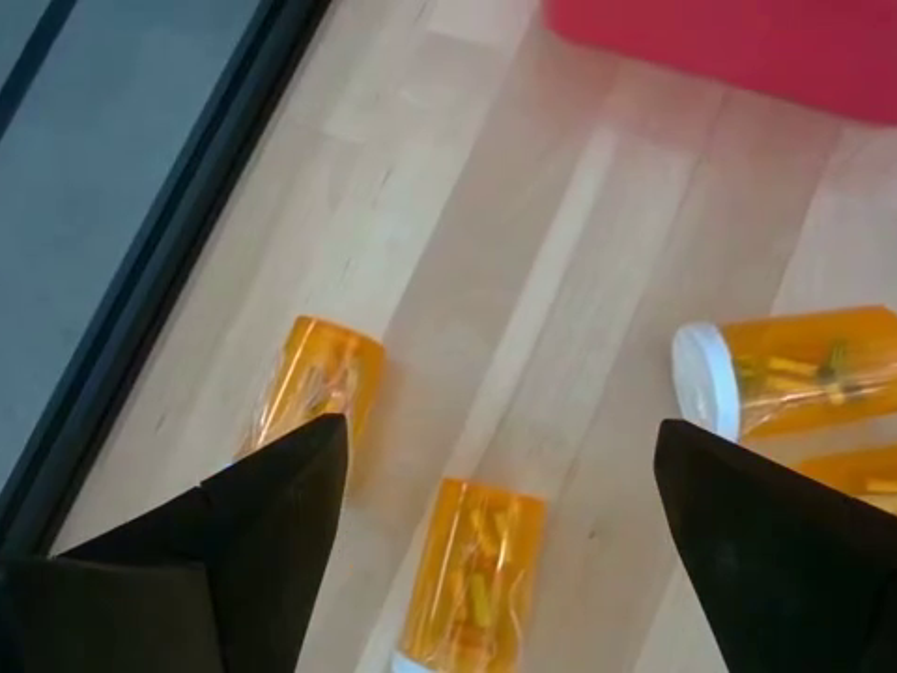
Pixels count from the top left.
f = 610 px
1. With x right, y down, z forward as the camera axes, give the position of the orange bottle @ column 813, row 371 relative to the gripper's fingertips in centimetres.
[11.3, -0.9, 9.3]
